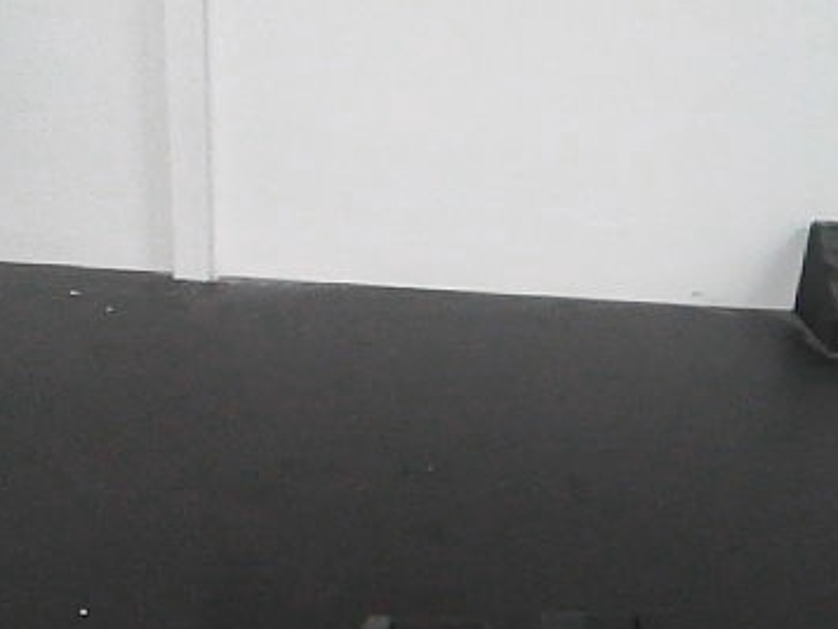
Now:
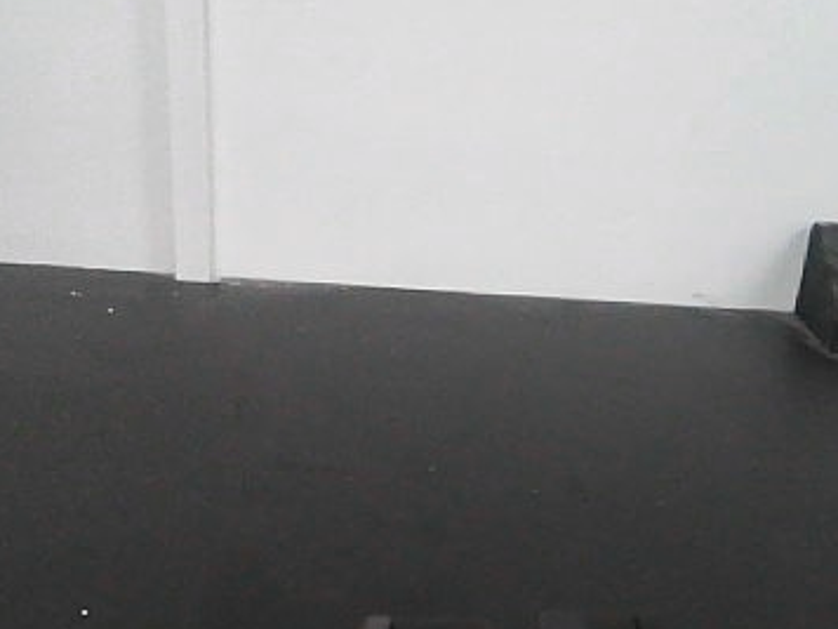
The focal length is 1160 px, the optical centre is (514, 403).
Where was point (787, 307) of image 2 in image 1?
[786, 306]
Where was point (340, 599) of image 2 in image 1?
[338, 599]
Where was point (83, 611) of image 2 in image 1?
[82, 611]
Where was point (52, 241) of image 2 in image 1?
[52, 240]
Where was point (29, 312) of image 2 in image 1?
[28, 311]
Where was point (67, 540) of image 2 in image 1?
[66, 540]
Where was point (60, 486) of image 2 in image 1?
[59, 486]
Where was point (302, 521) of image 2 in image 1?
[301, 521]
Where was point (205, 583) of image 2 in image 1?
[204, 582]
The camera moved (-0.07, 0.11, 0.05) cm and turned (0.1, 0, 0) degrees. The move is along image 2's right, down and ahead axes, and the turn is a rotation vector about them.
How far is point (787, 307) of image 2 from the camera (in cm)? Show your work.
Match in image 1: (786, 306)
Lens distortion: small
Without the rotation = (786, 306) rotated by (-0.1, 0, 0) degrees = (786, 308)
Shift in x = 786 − 787 = -1 px, too small to triangulate
Depth ≈ 83.6 cm
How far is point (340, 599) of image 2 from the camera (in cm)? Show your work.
Match in image 1: (338, 599)
Lens distortion: small
Without the rotation = (338, 599) rotated by (-0.1, 0, 0) degrees = (338, 601)
Shift in x = 338 − 340 = -2 px, too small to triangulate
Depth ≈ 44.6 cm
